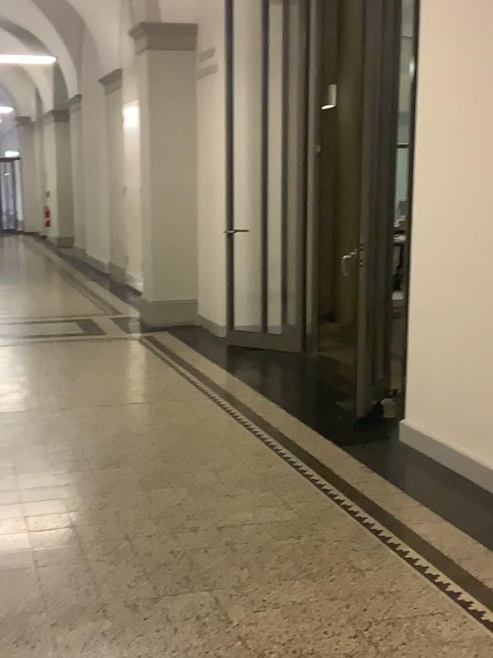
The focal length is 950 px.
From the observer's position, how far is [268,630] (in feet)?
10.5

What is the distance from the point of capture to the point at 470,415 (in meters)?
4.86

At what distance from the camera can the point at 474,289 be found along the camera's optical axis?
4.77 meters

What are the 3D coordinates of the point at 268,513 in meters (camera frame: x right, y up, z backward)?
(0.10, -0.84, -4.30)

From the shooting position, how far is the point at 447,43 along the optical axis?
4.89 metres

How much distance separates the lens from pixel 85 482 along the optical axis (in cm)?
466

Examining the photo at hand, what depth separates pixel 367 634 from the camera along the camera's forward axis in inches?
125

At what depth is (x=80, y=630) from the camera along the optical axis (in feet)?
10.5

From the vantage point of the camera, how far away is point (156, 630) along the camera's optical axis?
126 inches

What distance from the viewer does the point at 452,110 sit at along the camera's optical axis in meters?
4.88
